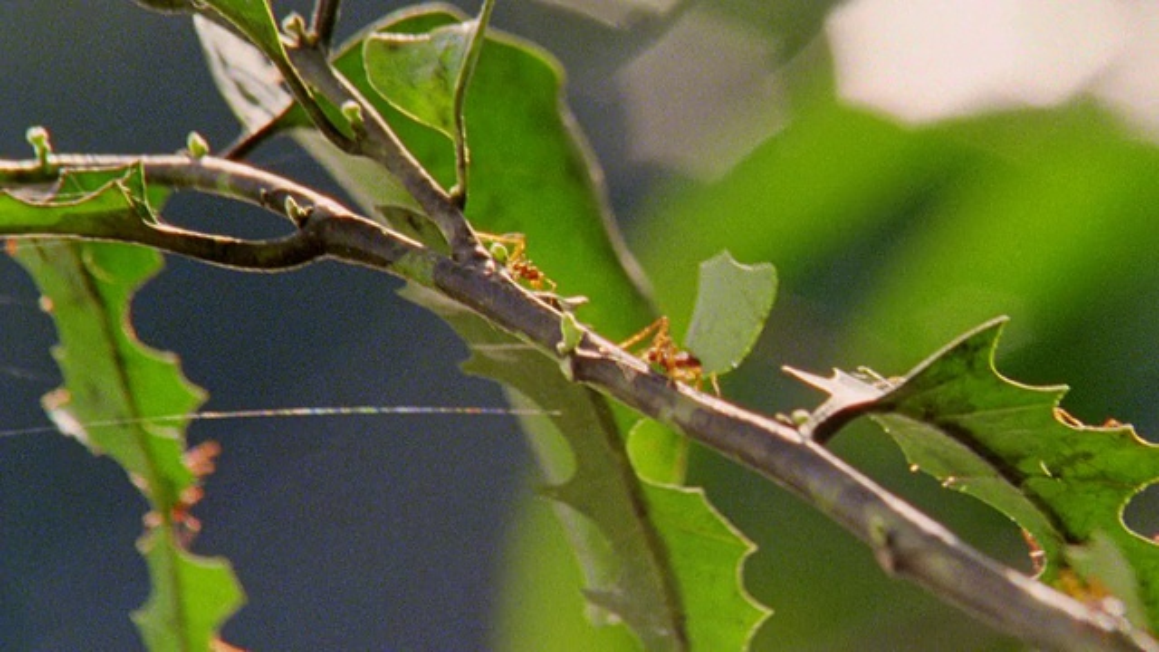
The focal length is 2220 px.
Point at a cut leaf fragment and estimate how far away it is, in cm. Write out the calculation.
Position in the image: (730, 310)
Opposite edges: (708, 372), (747, 265)
Size in pixels = sqrt((747 - 708)^2 + (372 - 265)^2) = 114 px
Real size: about 1.4 cm
Depth = focal length * real size / size in pixels = 2220 * 1.4 / 114 = 27.3 cm
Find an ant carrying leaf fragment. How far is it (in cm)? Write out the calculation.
Position in the image: (670, 355)
Opposite edges: (636, 334), (719, 393)
Size in pixels = sqrt((719 - 636)^2 + (393 - 334)^2) = 102 px
Real size: about 1.3 cm
Depth = focal length * real size / size in pixels = 2220 * 1.3 / 102 = 28.3 cm
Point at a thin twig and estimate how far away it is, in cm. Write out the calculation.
Position in the image: (392, 156)
Opposite edges: (297, 47), (488, 265)
Size in pixels = sqrt((488 - 297)^2 + (265 - 47)^2) = 290 px
Real size: about 3.6 cm
Depth = focal length * real size / size in pixels = 2220 * 3.6 / 290 = 27.6 cm
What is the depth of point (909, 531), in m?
0.21
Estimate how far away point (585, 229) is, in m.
0.36
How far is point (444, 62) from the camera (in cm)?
28.5
